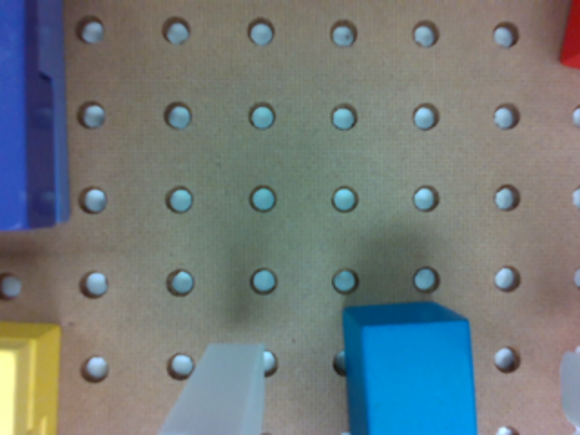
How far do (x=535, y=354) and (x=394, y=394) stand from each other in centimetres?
6.0

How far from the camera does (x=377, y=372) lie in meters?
0.143

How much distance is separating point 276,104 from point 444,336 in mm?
83

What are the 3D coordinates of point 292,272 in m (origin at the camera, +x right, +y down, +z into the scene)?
(0.000, 0.017, 0.171)

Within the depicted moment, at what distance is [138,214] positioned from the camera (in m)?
0.168

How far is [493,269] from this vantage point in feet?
0.572

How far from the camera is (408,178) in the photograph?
173 millimetres

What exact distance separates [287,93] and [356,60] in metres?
0.024

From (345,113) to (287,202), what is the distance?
0.033 metres

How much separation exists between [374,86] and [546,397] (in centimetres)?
11.2

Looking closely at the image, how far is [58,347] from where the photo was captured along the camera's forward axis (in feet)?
0.540

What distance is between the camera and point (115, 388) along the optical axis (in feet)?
0.550

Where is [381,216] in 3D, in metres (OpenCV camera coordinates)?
(0.028, 0.000, 0.172)

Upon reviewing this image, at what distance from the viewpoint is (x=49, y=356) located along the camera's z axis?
0.159 m

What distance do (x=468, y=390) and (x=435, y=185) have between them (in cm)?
6.2

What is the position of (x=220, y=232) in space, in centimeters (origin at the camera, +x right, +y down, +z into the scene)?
(-2.2, 0.5, 16.9)

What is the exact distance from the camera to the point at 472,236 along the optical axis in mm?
174

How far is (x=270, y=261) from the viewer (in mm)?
170
